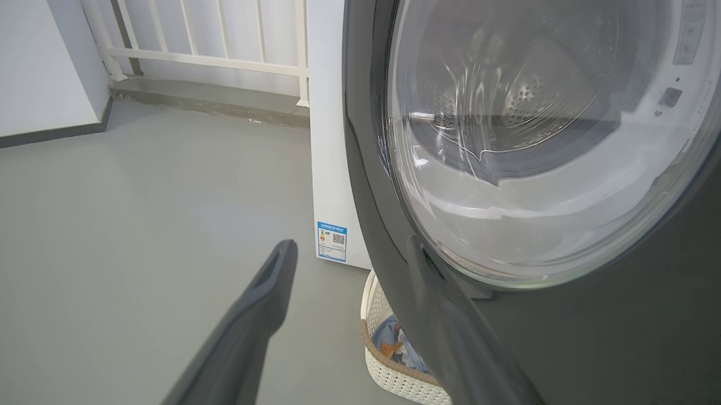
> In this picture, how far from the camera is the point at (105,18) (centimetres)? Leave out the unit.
106.3
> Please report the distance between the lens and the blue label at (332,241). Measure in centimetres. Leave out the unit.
58.0
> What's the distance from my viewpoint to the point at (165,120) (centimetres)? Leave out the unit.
114.4
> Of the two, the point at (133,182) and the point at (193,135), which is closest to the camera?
point at (133,182)
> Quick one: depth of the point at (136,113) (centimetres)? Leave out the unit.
117.1
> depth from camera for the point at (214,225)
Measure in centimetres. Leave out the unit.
69.4
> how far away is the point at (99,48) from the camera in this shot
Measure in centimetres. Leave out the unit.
110.5
